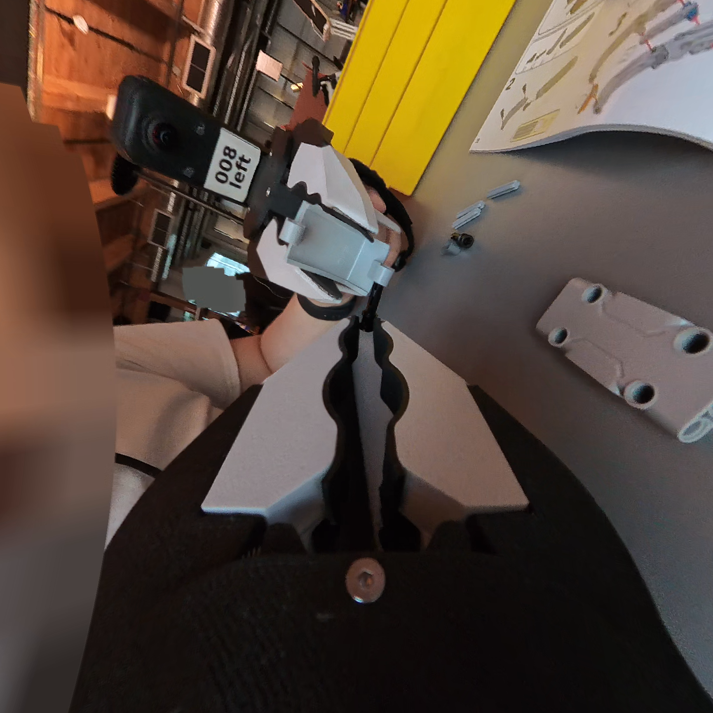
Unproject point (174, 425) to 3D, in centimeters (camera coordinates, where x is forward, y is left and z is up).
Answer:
(32.1, 16.9, -6.4)

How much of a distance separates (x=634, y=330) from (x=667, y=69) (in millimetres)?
81

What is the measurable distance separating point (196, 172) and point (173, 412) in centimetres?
22.0

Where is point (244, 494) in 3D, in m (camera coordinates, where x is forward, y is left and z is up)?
(0.068, 0.022, -0.027)

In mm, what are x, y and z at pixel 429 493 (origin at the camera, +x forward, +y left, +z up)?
(67, -15, -28)

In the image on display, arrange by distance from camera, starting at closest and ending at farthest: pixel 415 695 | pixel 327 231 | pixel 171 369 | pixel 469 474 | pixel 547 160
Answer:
pixel 415 695 → pixel 469 474 → pixel 327 231 → pixel 547 160 → pixel 171 369

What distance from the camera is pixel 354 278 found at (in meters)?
0.141

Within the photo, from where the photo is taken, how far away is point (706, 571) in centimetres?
6.7

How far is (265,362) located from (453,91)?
352 millimetres

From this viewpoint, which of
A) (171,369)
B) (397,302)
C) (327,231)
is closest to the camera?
(327,231)

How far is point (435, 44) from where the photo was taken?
0.256 m

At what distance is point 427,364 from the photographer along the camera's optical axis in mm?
103

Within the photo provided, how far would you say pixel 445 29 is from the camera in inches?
9.93

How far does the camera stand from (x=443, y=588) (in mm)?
50

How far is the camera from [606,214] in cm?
11.5

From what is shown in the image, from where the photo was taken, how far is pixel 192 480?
7.2 centimetres

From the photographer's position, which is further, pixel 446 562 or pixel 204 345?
pixel 204 345

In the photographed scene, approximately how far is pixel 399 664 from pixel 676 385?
0.084 metres

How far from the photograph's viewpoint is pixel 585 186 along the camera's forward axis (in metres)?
0.128

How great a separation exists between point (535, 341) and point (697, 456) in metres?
0.061

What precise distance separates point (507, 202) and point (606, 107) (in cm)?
6.4

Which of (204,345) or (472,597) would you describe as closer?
(472,597)
